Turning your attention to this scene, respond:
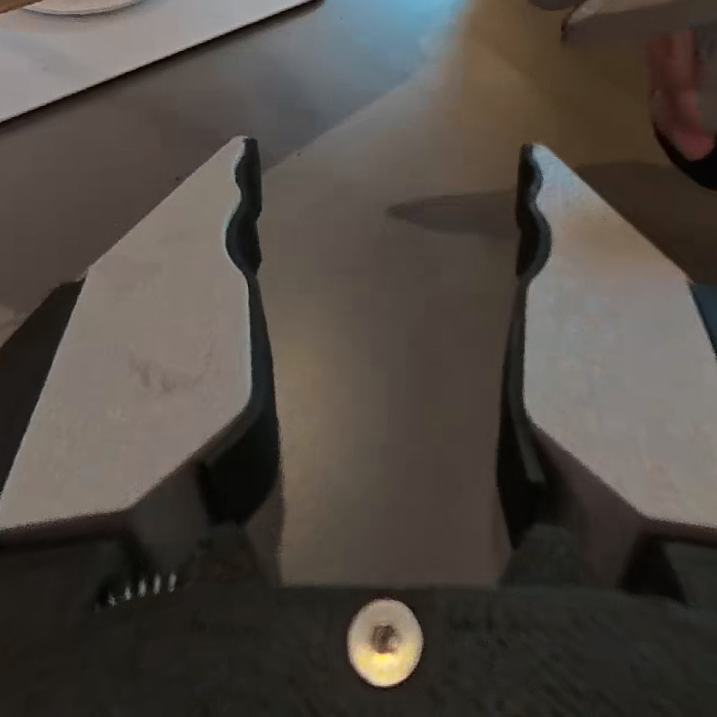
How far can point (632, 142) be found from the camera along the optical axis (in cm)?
27.1

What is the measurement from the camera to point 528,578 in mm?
63

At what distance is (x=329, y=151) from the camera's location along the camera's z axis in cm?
25.2

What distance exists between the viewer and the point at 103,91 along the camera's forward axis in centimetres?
25.9

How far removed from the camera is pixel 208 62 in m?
0.275

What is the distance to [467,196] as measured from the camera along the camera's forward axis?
245 millimetres

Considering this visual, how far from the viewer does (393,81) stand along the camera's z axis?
0.279 meters

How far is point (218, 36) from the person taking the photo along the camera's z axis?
0.281 m

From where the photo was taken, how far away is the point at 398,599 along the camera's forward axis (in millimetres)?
59
